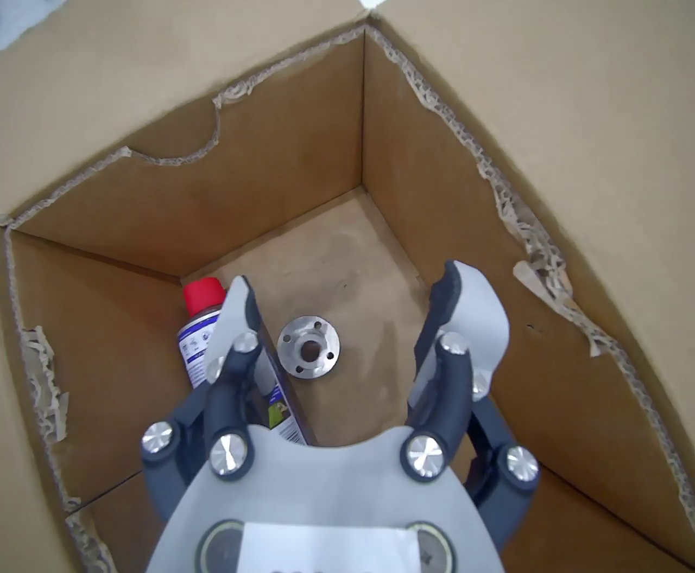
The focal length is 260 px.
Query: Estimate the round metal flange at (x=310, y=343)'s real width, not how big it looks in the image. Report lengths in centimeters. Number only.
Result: 6.0
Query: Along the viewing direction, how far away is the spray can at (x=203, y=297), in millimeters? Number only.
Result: 211
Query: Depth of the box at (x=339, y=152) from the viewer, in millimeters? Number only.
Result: 203
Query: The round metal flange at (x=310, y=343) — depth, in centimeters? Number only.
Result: 24.2
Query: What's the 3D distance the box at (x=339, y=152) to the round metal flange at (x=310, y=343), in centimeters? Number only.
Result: 16.8
